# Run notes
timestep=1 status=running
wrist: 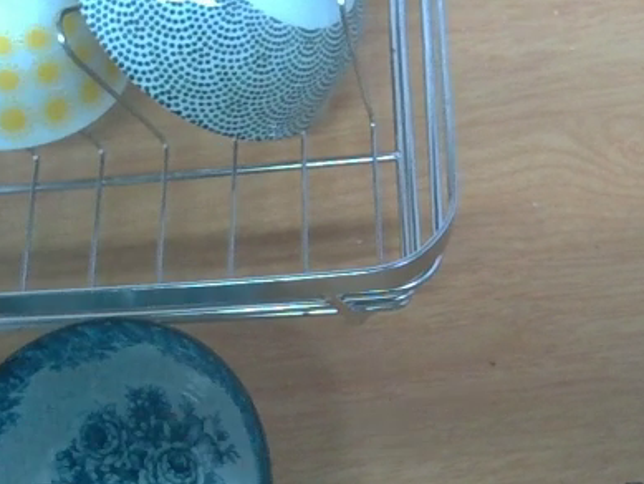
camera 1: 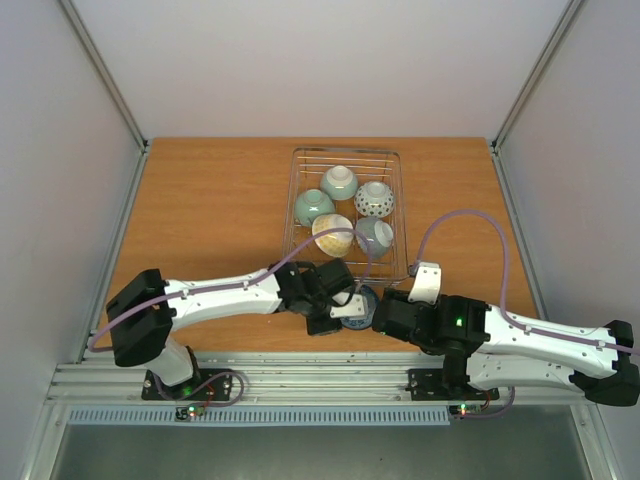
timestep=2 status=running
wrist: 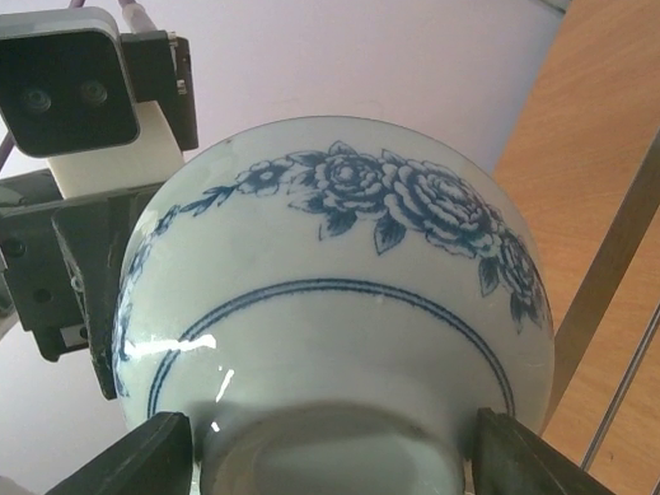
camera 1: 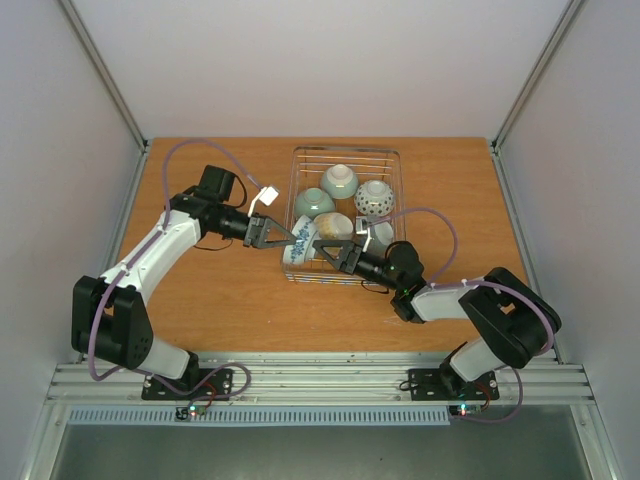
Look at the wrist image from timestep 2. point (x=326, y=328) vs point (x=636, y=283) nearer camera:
point (x=326, y=328)
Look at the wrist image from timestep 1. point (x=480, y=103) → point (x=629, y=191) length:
0.077 m
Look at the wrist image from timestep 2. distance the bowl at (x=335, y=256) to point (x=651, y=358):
0.274 m
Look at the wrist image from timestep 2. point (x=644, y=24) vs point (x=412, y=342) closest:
point (x=412, y=342)
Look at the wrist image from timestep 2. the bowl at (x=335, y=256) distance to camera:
0.088 m
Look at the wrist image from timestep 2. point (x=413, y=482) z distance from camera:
0.091 m
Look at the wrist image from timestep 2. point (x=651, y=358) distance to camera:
0.282 m
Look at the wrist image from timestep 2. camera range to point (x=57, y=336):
0.204 m
